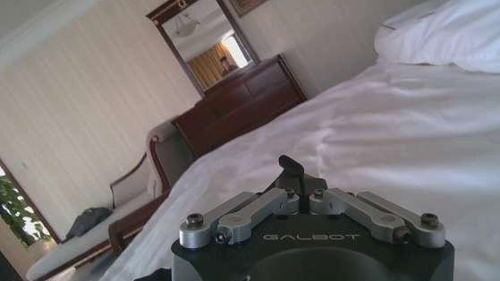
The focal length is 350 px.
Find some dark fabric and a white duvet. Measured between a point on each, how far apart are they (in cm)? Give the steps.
Dark fabric: at (92, 217), depth ≈ 336.0 cm
White duvet: at (470, 148), depth ≈ 46.9 cm
Gap across the image ≈ 232.6 cm
Depth gap = 336.0 - 46.9 = 289.1 cm
Total distance = √(gap across the image² + depth gap²) = √(232.6² + 289.1²) = 371.1 cm
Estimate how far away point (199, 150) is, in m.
3.229
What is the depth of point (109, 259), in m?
3.415
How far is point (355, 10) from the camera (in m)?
3.376
